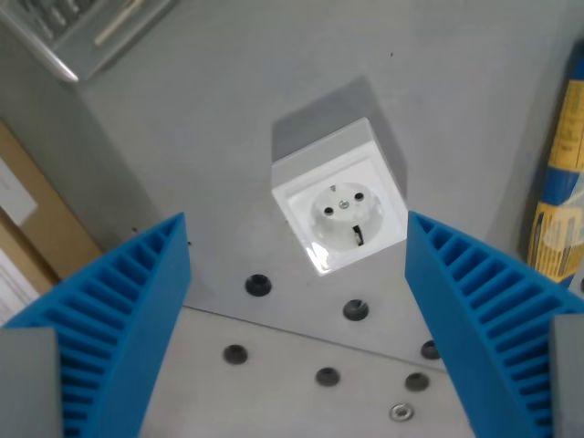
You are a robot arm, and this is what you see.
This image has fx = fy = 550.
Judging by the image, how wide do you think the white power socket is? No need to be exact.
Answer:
6 centimetres
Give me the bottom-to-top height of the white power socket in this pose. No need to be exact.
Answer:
5 centimetres
